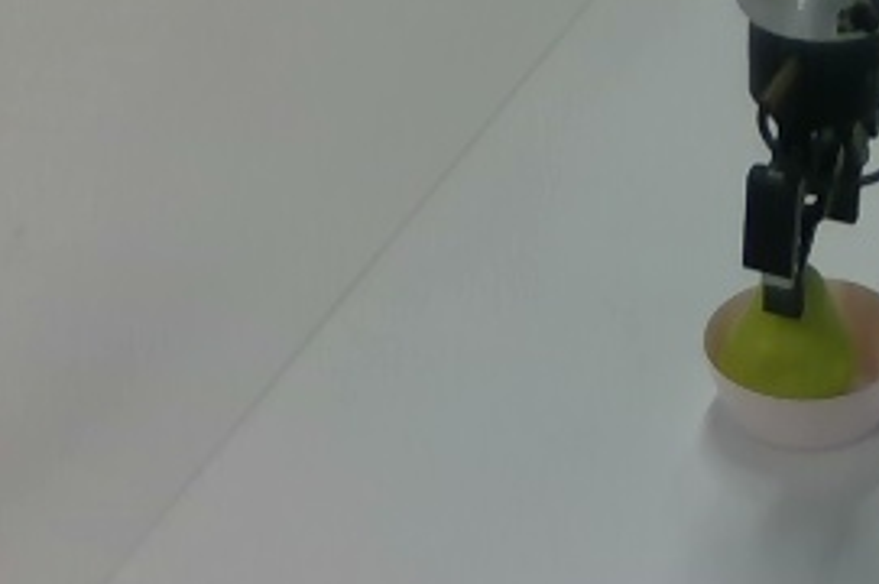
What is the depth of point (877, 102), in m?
0.994
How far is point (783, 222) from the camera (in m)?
0.989
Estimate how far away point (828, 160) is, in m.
1.017
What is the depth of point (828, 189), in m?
1.020
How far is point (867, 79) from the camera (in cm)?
97.9
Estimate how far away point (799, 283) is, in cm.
103.8
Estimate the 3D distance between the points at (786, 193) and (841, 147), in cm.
5.4
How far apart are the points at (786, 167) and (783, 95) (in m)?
0.036
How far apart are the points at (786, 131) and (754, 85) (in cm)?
2.9
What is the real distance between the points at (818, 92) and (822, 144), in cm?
4.1
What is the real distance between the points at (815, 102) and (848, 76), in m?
0.021
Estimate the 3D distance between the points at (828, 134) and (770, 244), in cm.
6.4
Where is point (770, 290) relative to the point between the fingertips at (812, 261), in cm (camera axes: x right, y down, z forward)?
-2.6, 1.6, -5.2
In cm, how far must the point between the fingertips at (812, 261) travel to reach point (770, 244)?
7.5
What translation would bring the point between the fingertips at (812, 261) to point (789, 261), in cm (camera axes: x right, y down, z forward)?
-1.8, 0.2, -8.9
